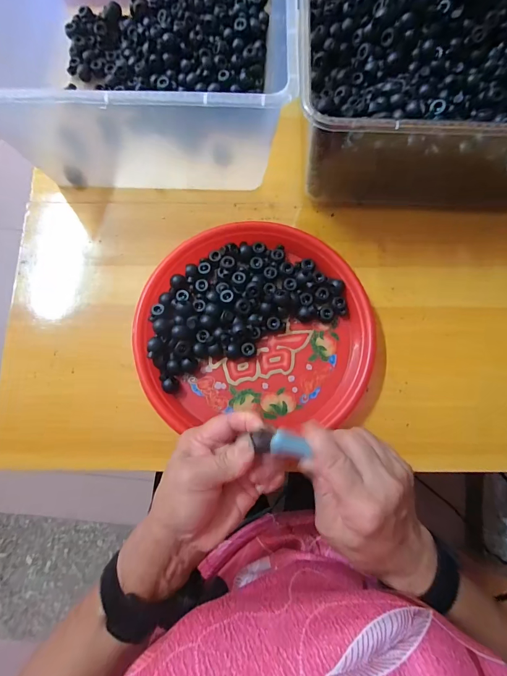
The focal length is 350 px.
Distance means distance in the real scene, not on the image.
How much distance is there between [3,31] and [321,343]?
0.45 m

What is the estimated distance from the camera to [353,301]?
368 mm

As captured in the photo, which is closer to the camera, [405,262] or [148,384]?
[148,384]

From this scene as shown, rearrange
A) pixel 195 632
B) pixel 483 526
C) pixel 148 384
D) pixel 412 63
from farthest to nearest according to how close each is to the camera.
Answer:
pixel 483 526
pixel 412 63
pixel 148 384
pixel 195 632

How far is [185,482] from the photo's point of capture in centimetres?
24.7

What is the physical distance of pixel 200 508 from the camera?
250 millimetres

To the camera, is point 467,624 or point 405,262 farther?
point 405,262

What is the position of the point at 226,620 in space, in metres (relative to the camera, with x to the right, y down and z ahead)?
(-0.016, 0.173, 0.214)

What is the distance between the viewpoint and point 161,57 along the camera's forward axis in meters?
0.43

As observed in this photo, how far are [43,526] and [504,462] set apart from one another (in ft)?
2.93

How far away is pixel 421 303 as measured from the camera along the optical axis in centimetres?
39.5

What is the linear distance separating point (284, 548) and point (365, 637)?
0.476 feet

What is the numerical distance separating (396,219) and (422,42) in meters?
0.18

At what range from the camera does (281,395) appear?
1.199ft

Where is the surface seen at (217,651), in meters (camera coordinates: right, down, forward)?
(-0.020, 0.177, 0.198)

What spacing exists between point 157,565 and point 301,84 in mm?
387

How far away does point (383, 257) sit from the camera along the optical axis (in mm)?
401

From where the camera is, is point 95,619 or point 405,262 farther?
point 405,262

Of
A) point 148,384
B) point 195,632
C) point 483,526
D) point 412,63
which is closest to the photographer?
point 195,632

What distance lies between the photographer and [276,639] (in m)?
0.20

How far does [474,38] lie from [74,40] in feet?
1.55

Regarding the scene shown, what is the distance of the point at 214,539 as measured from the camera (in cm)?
26.3

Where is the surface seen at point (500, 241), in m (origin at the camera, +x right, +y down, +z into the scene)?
(0.289, -0.112, 0.409)
